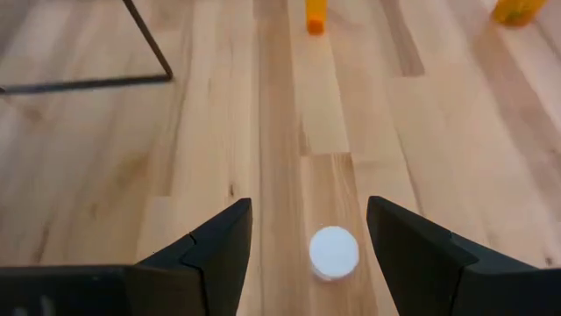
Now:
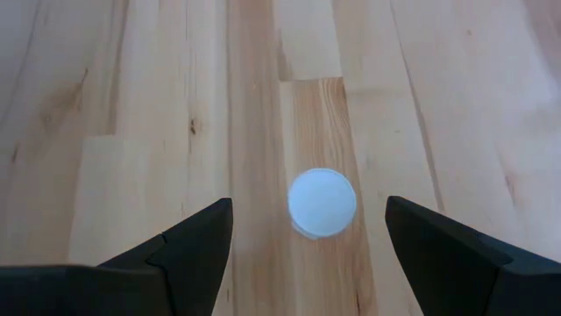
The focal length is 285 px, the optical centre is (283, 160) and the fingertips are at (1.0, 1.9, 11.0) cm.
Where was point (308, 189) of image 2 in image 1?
[323, 243]
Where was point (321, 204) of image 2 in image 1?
[332, 254]
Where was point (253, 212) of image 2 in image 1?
[279, 261]
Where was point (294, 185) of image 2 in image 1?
[312, 241]
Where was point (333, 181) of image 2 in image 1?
[342, 236]
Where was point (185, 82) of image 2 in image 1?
[226, 155]
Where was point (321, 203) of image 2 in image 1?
[332, 252]
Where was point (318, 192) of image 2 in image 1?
[330, 244]
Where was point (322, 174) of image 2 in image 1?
[334, 231]
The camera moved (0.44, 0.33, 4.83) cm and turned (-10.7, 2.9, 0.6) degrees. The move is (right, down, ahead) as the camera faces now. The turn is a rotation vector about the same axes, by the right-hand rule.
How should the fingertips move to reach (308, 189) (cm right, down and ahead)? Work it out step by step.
Match in image 1: (323, 243)
Lens distortion: small
Without the rotation = (323, 243) rotated by (10.7, -2.9, -0.6) degrees = (308, 187)
Disparity in y = 187 - 189 = -2 px, too small to triangulate
Depth ≈ 10.8 cm
Right of the camera = (x - centre x) · depth / focal length = (308 - 283) · 10.8 / 285 = 0.9 cm
Down from the camera = (y - centre y) · depth / focal length = (189 - 160) · 10.8 / 285 = 1.1 cm
From the fingertips = (right, down, depth) - fingertips = (0.9, 1.1, 10.8) - (1.0, 1.9, 11.0) = (-0.1, -0.8, -0.2) cm
Would the fingertips close on that exact spot? yes
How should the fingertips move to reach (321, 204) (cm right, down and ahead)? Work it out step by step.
Match in image 1: (332, 254)
Lens distortion: small
Without the rotation = (332, 254) rotated by (10.7, -2.9, -0.6) degrees = (316, 197)
Disparity in y = 197 - 204 = -7 px, too small to triangulate
Depth ≈ 10.7 cm
Right of the camera = (x - centre x) · depth / focal length = (321 - 283) · 10.7 / 285 = 1.4 cm
Down from the camera = (y - centre y) · depth / focal length = (204 - 160) · 10.7 / 285 = 1.7 cm
From the fingertips = (right, down, depth) - fingertips = (1.4, 1.7, 10.7) - (1.0, 1.9, 11.0) = (0.4, -0.2, -0.3) cm
Would the fingertips close on that exact spot? yes
